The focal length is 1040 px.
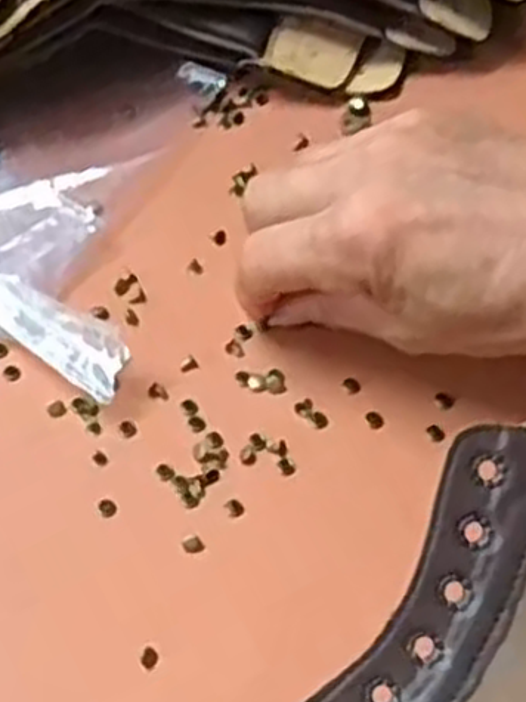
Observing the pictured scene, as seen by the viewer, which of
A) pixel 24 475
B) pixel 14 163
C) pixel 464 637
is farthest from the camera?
pixel 14 163

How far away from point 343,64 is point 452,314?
0.540 ft

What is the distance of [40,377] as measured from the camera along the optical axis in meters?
0.34

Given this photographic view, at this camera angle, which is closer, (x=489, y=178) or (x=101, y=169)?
(x=489, y=178)

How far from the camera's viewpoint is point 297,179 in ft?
1.03

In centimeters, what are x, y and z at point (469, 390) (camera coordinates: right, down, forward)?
(6.6, 1.4, 34.2)

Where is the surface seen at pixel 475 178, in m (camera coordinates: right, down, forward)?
(0.057, -0.046, 0.291)

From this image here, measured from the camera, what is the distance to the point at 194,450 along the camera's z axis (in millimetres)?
329

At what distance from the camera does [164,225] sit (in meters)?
0.38

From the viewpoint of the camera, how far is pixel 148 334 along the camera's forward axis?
1.170 feet

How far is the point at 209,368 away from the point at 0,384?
7.0 cm

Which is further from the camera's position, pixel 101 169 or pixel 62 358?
pixel 101 169

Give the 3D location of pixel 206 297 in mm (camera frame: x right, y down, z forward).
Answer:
(-20, -18, 366)

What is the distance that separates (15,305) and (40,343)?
17mm

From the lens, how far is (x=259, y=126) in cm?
41.5

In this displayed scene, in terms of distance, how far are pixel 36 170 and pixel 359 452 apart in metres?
0.16

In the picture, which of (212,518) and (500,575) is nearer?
(500,575)

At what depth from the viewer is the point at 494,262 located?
28.8cm

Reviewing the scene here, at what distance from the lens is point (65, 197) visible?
15.18 inches

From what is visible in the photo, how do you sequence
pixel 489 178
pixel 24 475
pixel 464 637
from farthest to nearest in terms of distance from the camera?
pixel 24 475
pixel 489 178
pixel 464 637

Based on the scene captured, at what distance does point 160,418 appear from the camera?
1.102 feet

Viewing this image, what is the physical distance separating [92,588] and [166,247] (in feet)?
0.44
